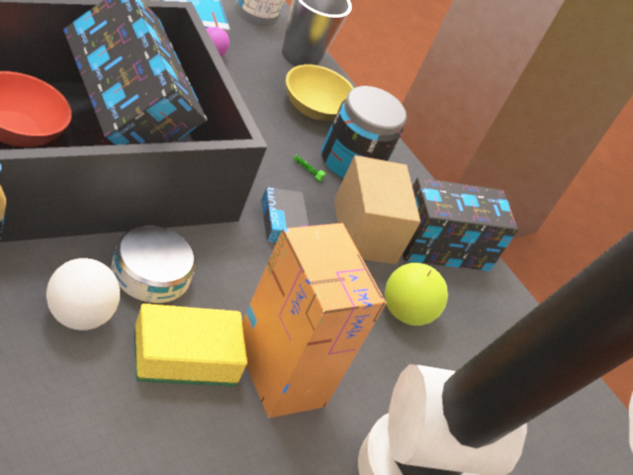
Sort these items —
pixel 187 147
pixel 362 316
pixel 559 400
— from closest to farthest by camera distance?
pixel 559 400 → pixel 362 316 → pixel 187 147

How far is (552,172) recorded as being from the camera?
2.549 meters

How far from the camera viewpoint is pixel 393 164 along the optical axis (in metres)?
1.174

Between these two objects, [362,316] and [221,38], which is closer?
[362,316]

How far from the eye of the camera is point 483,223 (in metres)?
1.150

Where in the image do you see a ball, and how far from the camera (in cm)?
(83, 294), 91.2 cm

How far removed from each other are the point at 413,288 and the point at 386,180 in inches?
5.95

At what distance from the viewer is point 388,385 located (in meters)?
1.038

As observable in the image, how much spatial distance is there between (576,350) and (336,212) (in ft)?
1.802

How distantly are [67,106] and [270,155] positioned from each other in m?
0.264

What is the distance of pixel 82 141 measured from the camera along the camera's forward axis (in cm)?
112.5

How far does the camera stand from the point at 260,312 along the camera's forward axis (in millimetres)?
953

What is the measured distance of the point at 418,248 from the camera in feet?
3.823

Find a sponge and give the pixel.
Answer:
(189, 345)

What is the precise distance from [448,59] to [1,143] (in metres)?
1.351

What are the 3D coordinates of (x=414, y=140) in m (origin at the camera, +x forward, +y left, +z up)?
(2.378, -0.242, 0.239)

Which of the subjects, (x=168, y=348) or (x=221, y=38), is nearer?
(x=168, y=348)

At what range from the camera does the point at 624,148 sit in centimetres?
328.5

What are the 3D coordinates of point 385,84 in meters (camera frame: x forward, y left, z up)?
(3.083, -0.219, 0.487)
